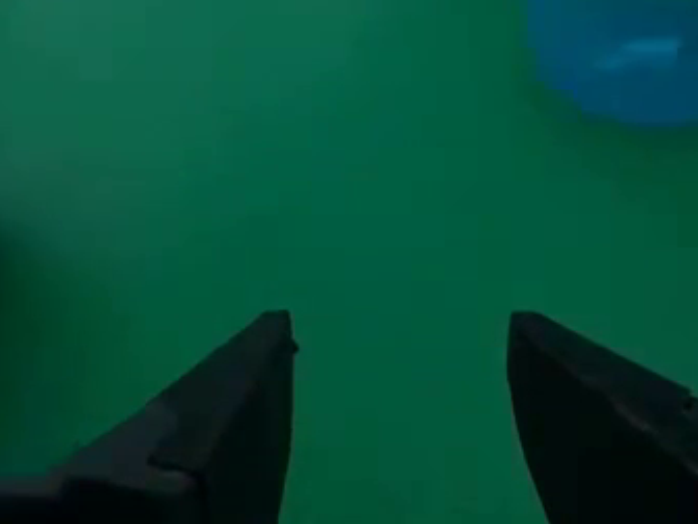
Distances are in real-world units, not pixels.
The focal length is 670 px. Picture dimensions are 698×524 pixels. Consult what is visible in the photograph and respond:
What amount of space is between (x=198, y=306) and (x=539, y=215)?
0.145m

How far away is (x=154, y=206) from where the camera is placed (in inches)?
12.04

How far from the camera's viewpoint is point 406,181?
0.298m

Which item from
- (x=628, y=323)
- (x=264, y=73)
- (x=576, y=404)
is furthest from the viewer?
(x=264, y=73)

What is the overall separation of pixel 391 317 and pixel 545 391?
0.171m

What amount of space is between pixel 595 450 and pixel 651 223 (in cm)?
21.9

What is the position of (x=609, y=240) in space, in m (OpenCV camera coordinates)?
(0.105, -0.009, 0.270)

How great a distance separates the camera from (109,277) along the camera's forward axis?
28.6 cm

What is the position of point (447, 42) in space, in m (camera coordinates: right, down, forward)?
(0.052, -0.115, 0.347)

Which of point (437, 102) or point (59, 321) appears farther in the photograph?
point (437, 102)

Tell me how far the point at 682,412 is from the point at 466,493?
0.531 ft

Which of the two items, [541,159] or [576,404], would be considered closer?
[576,404]

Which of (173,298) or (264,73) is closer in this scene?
(173,298)

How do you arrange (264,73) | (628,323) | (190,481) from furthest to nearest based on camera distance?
(264,73) > (628,323) > (190,481)

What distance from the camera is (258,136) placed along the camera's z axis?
1.061 feet

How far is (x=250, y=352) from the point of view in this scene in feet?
0.294

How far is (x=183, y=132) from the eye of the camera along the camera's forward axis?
0.331 metres

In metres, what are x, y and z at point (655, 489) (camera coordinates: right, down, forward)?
(0.030, 0.022, 0.066)

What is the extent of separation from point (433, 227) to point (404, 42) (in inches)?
4.82

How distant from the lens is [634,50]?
32.1 cm

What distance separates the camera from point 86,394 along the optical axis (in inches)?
10.12

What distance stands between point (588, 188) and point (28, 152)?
0.269m

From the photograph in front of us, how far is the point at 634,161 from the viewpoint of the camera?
29.0 cm
